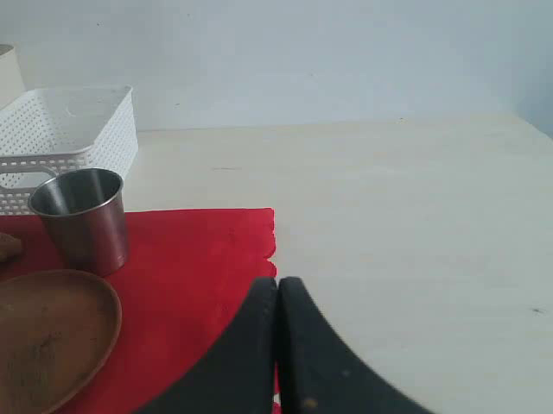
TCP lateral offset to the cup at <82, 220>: 15.6 cm to the left
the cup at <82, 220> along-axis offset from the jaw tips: 22.1 cm
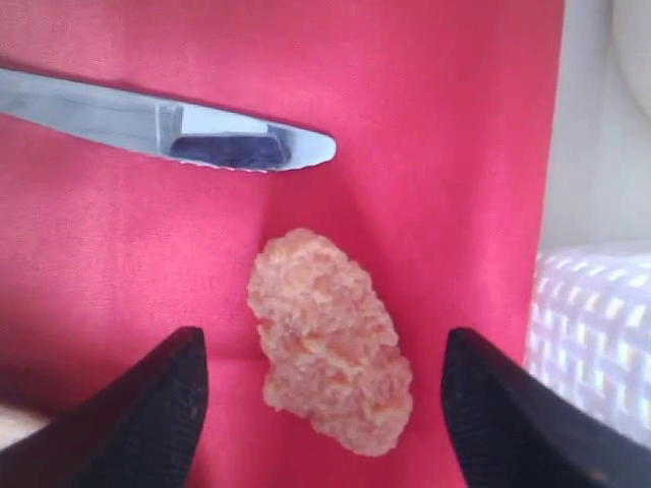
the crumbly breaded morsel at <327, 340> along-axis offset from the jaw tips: 1.5 cm
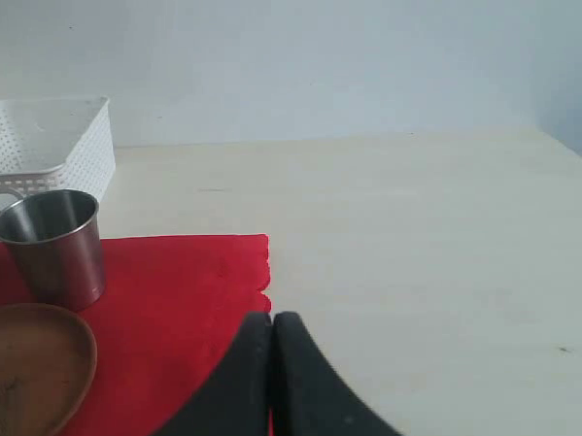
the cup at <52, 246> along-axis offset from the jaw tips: 22.1 cm
